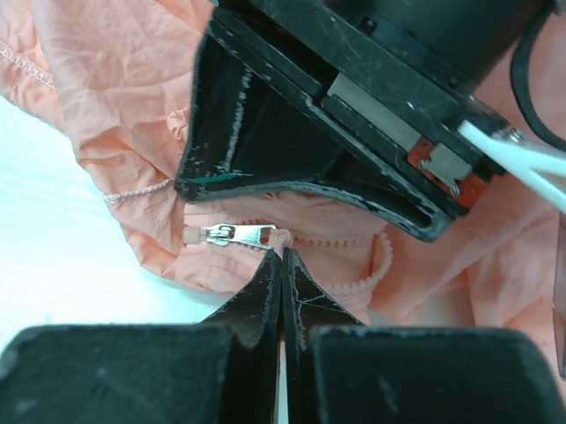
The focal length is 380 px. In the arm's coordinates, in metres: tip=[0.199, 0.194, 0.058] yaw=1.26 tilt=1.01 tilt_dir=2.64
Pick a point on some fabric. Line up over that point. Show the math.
Fabric: at (86, 61)
Spot straight below the gripper: (255, 255)
Offset right in the picture ≈ -0.078 m
Offset up in the picture ≈ 0.083 m
Picture right, in the arm's axes = (cos(yaw), sin(yaw)) = (cos(1.26), sin(1.26)) = (0.306, 0.952)
Picture up, in the arm's axes = (-sin(yaw), cos(yaw)) = (-0.952, 0.306)
Move = offset right * picture right + offset up * picture up = -0.078 * (0.306, 0.952) + 0.083 * (-0.952, 0.306) = (-0.103, -0.049) m
New position = tip + move = (0.199, 0.194) + (-0.103, -0.049) = (0.096, 0.145) m
Length of the move = sqrt((-0.103)^2 + (-0.049)^2) = 0.114 m
Lined up before moving (within 0.02 m)? 0.114 >= 0.02, so no
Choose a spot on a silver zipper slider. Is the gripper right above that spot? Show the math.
Silver zipper slider: at (224, 233)
Spot straight below the gripper: (255, 255)
Offset right in the picture ≈ -0.019 m
Offset up in the picture ≈ 0.010 m
Picture right, in the arm's axes = (cos(yaw), sin(yaw)) = (cos(1.26), sin(1.26)) = (0.306, 0.952)
Picture up, in the arm's axes = (-sin(yaw), cos(yaw)) = (-0.952, 0.306)
Move = offset right * picture right + offset up * picture up = -0.019 * (0.306, 0.952) + 0.010 * (-0.952, 0.306) = (-0.015, -0.015) m
New position = tip + move = (0.199, 0.194) + (-0.015, -0.015) = (0.184, 0.179) m
Length of the move = sqrt((-0.015)^2 + (-0.015)^2) = 0.021 m
Lined up (within 0.02 m)? 0.021 >= 0.02, so no
